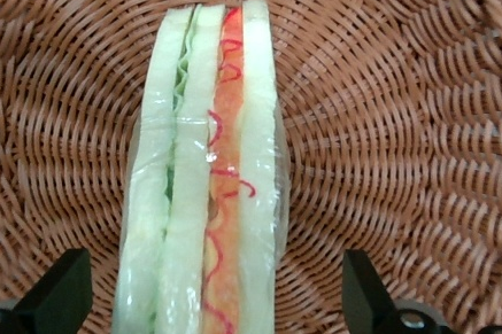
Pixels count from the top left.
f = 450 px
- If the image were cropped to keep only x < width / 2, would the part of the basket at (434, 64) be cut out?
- Yes
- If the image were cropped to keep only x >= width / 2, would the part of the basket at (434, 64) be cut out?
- No
